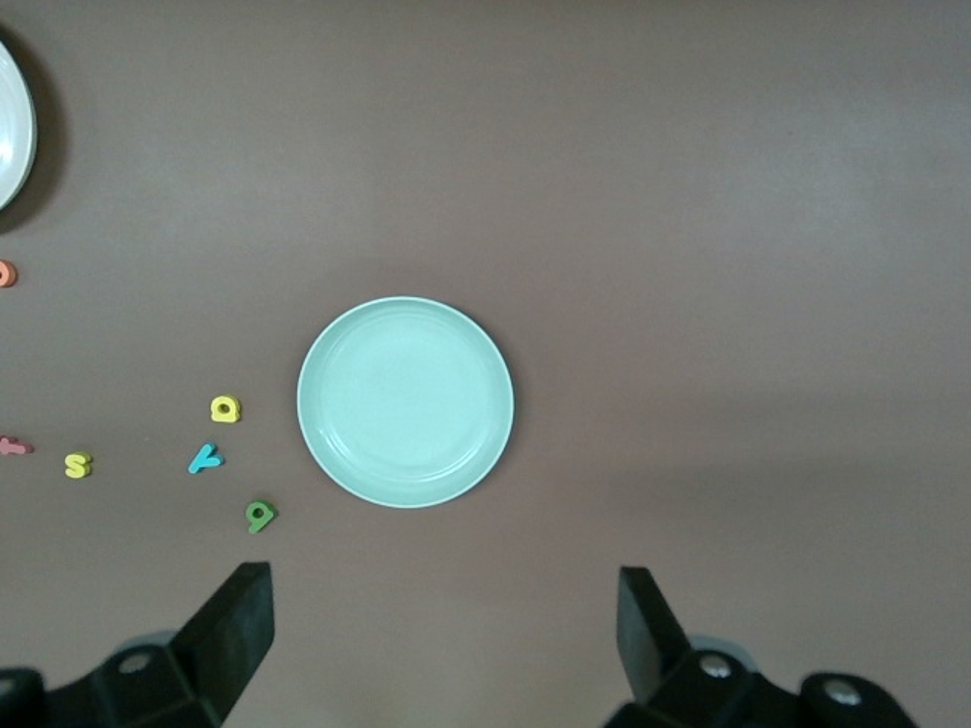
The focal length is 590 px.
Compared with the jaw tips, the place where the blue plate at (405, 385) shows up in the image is higher.
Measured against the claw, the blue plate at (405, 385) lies left.
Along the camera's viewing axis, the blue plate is 55 cm out.
